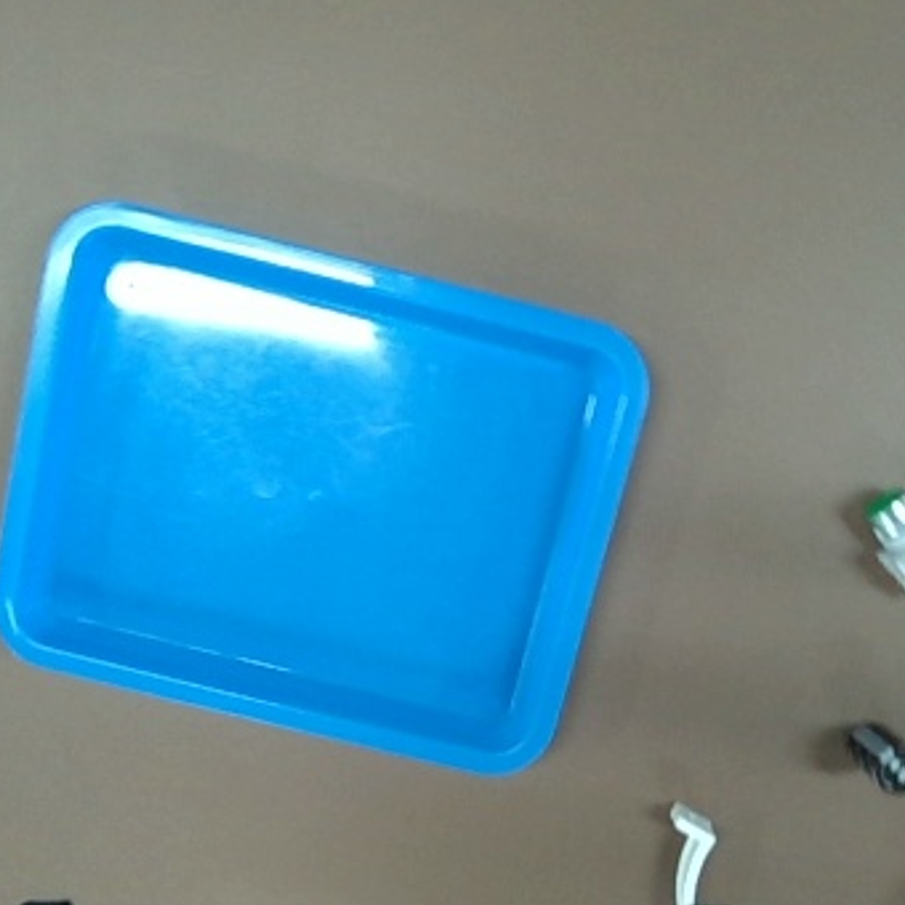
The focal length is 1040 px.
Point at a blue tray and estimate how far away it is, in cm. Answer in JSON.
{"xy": [38, 592], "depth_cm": 60.3}
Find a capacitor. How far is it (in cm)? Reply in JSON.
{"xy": [885, 759], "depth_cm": 58.0}
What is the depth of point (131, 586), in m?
0.61
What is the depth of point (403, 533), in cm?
60.4
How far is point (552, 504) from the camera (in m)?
0.60
